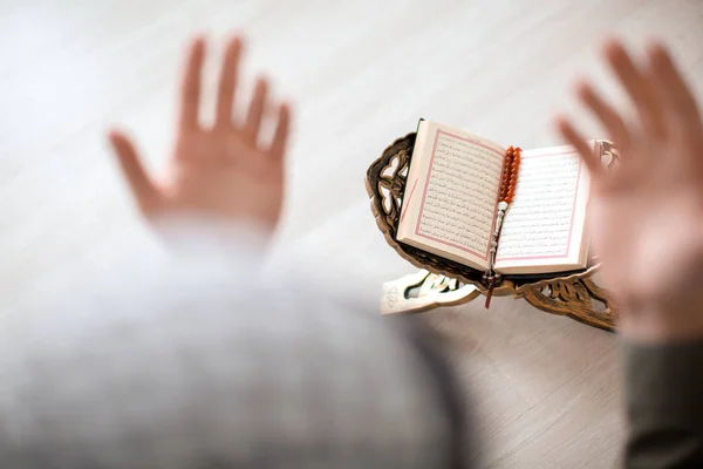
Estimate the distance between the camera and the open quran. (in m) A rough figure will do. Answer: About 1.4 m
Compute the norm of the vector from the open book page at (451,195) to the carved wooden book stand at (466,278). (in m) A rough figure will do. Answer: About 0.1 m
